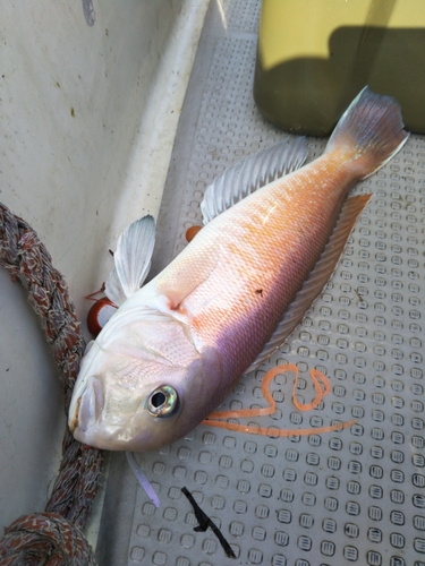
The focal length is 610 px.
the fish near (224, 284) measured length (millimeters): 380
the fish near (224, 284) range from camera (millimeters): 493
